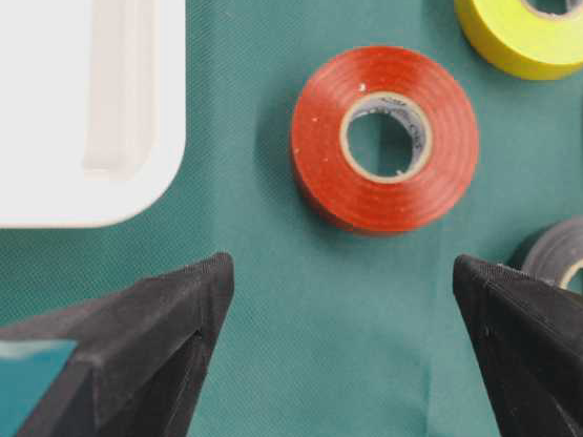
Input: open gripper how much for the red tape at (391, 80)?
[1] 0.035 metres
[2] 0.074 metres
[3] 0.016 metres
[4] 0.008 metres
Output: 2
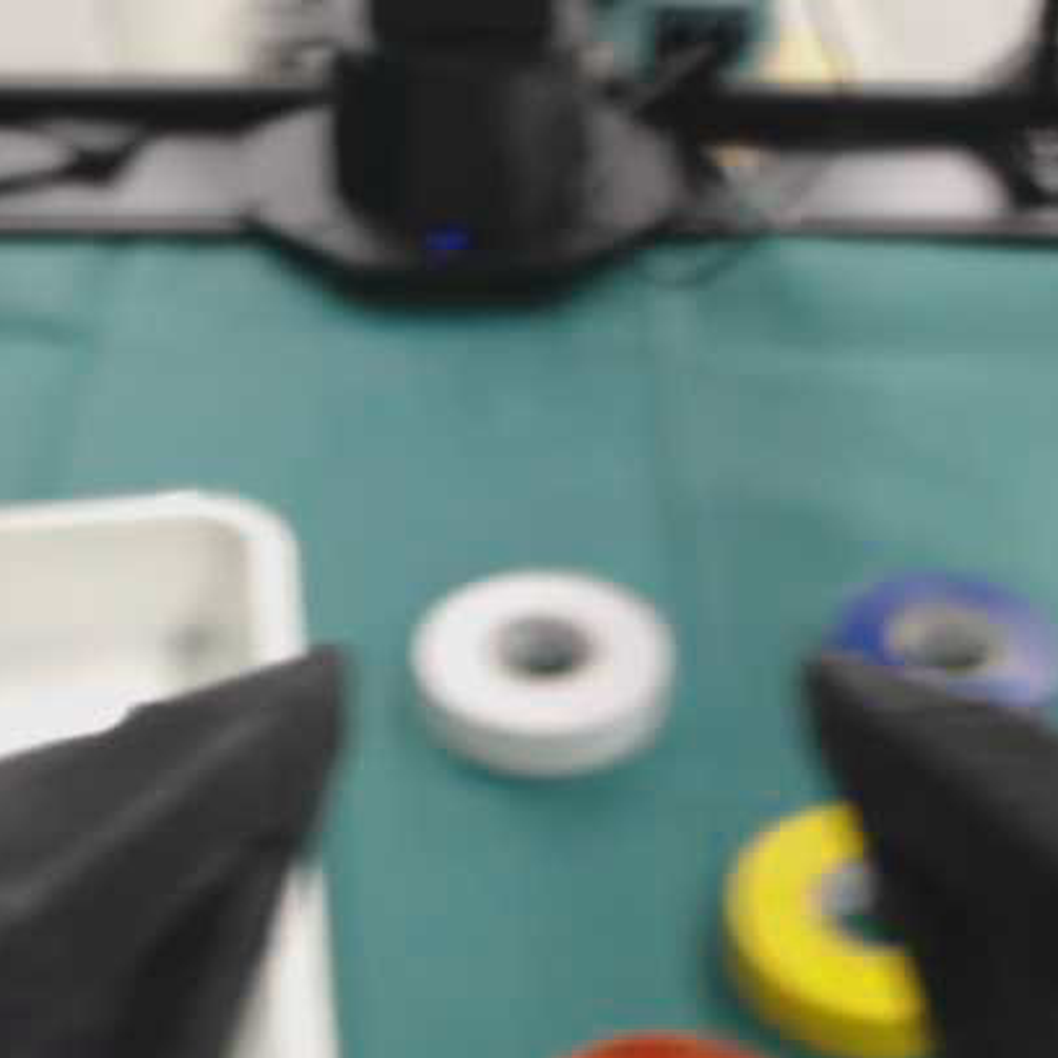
Input: open gripper how much for the white roll at (547, 669)?
[1] 0.053 metres
[2] 0.079 metres
Output: 2
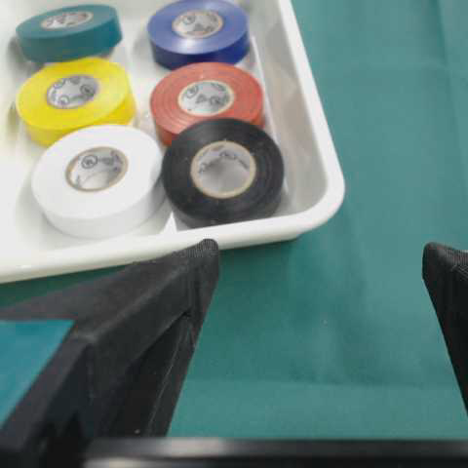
Input: open gripper how much for the white tape roll at (96, 179)?
[1] 0.017 metres
[2] 0.073 metres
[3] 0.008 metres
[4] 0.035 metres
Output: 2
